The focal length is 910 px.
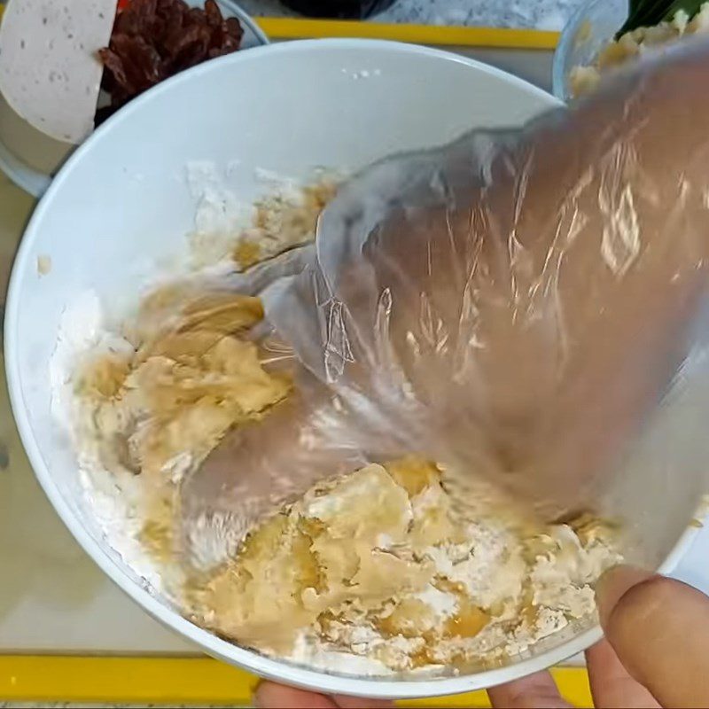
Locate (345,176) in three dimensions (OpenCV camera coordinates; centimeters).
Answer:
(-1, -12, 59)

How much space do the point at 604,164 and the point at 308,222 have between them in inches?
11.8

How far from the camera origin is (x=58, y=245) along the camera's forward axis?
1.63 feet

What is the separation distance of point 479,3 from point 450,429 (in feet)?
1.44

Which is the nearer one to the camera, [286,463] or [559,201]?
[559,201]

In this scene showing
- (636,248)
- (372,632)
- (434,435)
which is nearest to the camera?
(636,248)

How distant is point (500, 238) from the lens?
0.35 m

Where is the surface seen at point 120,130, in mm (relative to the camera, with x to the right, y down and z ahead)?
(-129, -124, 502)

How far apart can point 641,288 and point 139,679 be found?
396 millimetres

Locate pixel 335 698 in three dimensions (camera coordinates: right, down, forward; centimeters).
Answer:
(-1, 23, 59)

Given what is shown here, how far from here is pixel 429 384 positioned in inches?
15.0

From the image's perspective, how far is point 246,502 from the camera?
484mm

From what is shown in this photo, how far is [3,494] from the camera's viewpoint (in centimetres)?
57

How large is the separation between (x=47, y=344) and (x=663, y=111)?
337mm

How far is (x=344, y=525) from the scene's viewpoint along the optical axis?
0.48m

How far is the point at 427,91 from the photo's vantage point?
0.55 metres

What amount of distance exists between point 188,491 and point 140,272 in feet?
0.50

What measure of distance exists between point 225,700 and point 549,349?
13.5 inches

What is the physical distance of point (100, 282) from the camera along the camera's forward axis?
0.54m

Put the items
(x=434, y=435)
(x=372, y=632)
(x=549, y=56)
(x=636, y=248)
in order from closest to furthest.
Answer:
1. (x=636, y=248)
2. (x=434, y=435)
3. (x=372, y=632)
4. (x=549, y=56)

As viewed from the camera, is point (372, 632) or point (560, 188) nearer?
point (560, 188)

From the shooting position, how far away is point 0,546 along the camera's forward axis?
1.84ft

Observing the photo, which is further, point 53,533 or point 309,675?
point 53,533
